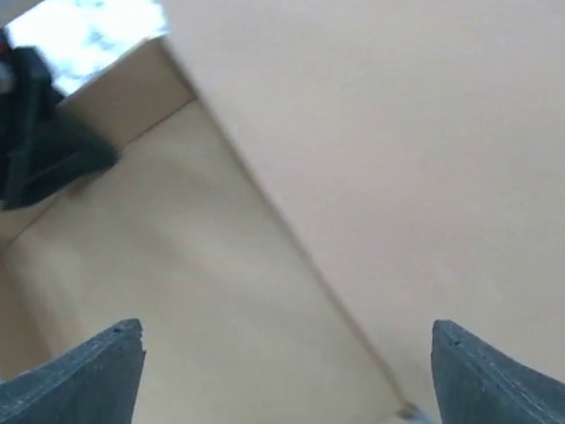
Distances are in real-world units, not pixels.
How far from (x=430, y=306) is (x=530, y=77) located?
147 millimetres

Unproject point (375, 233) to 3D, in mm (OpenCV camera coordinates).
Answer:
(46, 11, 266)

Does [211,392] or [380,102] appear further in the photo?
[211,392]

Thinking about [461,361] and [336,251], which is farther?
[336,251]

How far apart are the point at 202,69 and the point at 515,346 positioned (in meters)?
0.223

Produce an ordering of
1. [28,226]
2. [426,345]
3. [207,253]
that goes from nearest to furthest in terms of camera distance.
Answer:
[426,345] < [207,253] < [28,226]

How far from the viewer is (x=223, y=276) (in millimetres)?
341

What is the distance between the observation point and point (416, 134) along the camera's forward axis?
28.7 centimetres

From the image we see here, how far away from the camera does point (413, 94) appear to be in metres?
0.298

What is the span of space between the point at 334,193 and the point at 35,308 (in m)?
0.232

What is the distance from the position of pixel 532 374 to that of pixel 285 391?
8.89 inches

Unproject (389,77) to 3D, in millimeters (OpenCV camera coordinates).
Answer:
(59, -73, 304)

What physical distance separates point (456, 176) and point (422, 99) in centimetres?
4.9

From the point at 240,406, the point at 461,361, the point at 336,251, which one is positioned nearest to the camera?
the point at 461,361

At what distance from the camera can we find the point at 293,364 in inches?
12.20

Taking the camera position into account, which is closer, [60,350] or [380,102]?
[380,102]

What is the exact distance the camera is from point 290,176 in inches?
11.28

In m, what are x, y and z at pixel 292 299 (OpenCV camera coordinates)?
(0.006, 0.052, 0.322)

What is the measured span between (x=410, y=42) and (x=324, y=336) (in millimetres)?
173

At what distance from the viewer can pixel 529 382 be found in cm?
9.2

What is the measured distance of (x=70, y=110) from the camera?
1.150 ft

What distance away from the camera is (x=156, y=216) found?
370 mm

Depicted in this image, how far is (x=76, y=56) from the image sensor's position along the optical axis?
440 millimetres
